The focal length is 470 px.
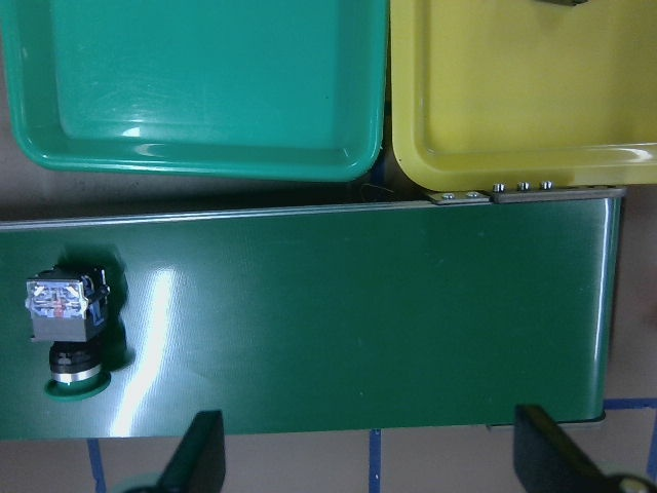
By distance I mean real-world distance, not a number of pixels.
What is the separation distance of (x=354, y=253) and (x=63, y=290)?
0.18 m

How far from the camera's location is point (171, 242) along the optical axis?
29.6 cm

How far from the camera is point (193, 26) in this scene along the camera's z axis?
326 mm

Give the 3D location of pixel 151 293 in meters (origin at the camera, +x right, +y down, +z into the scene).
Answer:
(-0.117, 0.032, 0.304)

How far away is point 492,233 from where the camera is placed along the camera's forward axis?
0.949 feet

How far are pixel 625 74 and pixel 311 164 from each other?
22.6cm

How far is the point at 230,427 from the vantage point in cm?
32.2

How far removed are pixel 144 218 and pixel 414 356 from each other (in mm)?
192

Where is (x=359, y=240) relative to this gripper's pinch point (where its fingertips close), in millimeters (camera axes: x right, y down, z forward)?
(5, -62, 133)

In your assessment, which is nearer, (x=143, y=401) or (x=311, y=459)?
(x=143, y=401)

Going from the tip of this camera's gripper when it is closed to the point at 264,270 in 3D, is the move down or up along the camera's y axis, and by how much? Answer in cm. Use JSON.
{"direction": "up", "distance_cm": 4.3}

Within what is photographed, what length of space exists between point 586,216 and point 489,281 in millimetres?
70

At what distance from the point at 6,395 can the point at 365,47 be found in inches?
13.26

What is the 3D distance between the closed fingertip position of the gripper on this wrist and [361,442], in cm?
26.8

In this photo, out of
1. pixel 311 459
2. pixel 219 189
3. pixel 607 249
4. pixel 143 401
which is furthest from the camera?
pixel 311 459

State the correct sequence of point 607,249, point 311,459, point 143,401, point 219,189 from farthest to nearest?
1. point 311,459
2. point 219,189
3. point 143,401
4. point 607,249

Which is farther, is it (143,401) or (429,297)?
(143,401)

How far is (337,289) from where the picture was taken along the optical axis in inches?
11.81

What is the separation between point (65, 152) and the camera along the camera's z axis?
33.1cm

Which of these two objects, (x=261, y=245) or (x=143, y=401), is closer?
(x=261, y=245)

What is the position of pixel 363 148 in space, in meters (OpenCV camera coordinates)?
(0.020, -0.065, 0.324)

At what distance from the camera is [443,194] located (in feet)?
0.97

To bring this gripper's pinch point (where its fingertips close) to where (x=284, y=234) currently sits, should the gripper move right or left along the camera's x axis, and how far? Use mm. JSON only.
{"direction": "left", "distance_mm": 42}

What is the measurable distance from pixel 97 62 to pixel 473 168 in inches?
10.72

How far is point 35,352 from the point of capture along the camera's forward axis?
314 mm

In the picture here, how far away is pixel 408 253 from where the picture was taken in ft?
0.96

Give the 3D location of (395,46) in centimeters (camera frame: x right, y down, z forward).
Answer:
(3.9, -12.5, 30.1)
